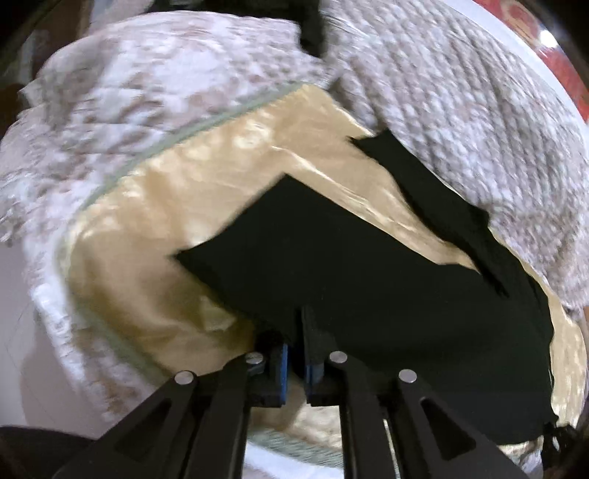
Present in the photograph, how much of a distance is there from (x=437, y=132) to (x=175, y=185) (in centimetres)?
48.6

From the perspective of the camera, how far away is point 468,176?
1.204ft

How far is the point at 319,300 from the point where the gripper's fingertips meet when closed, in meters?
0.023

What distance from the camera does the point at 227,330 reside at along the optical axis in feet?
0.368

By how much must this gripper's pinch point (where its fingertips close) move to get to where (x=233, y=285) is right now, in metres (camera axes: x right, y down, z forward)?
(-0.032, -0.016, -0.005)

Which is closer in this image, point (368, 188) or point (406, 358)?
point (406, 358)

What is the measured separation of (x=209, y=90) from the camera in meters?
0.166

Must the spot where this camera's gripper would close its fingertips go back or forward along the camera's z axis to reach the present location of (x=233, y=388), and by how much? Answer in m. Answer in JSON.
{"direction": "back", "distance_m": 0.068}

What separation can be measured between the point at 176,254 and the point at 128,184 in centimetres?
6.9

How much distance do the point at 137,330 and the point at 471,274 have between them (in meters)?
0.325

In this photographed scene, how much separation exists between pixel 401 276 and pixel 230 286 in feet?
0.465

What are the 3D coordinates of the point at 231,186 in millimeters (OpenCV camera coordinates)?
(-48, -53, 173)

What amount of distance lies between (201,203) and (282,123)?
168 mm

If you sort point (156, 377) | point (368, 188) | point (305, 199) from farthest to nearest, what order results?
1. point (368, 188)
2. point (305, 199)
3. point (156, 377)

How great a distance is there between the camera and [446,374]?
13.2 cm

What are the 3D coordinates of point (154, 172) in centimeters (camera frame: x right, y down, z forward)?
(-10.2, -6.0, 13.9)

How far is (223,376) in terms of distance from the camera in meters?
0.068

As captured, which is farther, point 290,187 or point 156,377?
point 290,187

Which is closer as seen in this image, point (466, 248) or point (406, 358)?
point (406, 358)

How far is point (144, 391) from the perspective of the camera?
0.082m

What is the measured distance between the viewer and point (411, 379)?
0.063 metres

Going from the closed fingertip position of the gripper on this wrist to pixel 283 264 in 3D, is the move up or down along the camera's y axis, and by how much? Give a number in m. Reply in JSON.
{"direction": "up", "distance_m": 0.027}

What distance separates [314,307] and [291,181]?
118mm

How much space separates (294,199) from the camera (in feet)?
0.615

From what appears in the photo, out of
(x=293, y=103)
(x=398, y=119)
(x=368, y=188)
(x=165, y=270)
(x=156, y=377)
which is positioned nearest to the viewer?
(x=156, y=377)

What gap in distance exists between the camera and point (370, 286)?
163 millimetres

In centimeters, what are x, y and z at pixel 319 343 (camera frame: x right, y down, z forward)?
(1.2, 3.8, 9.0)
